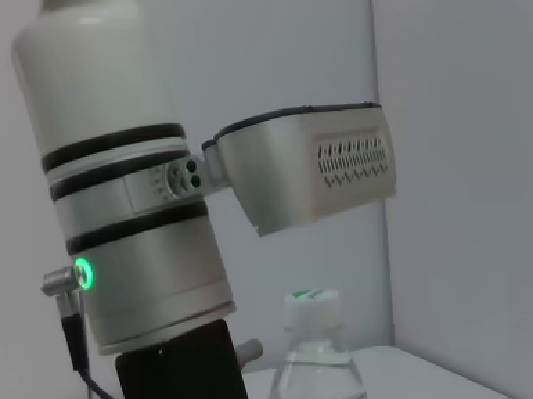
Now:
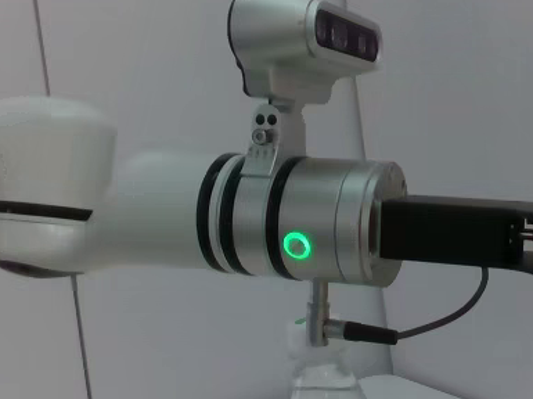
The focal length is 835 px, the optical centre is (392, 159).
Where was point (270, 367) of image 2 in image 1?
[271, 333]
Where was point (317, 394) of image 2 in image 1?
[310, 370]
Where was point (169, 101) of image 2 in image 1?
[183, 56]
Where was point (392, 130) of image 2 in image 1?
[409, 101]
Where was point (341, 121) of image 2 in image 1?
[358, 87]
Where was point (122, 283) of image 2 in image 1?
hidden
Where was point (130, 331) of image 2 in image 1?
hidden
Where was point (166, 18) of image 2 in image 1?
out of view
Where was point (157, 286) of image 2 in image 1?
hidden
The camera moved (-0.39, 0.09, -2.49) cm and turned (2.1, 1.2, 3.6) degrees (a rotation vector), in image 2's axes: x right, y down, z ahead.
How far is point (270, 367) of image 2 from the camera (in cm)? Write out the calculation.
Same point in image 1: (271, 333)
Lens distortion: small
With the camera's turn undone = (271, 333) rotated by (-2.1, -1.2, -3.6) degrees = (264, 374)
Shift in y = 374 - 367 = 7 px, too small to triangulate
Depth by eye ≈ 96.5 cm
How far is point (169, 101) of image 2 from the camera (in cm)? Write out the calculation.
Same point in image 1: (183, 56)
Lens distortion: small
With the camera's turn undone = (183, 56) rotated by (-2.1, -1.2, -3.6) degrees = (160, 100)
Shift in x = 160 - 169 = -9 px, too small to triangulate
Depth by eye ≈ 91.3 cm
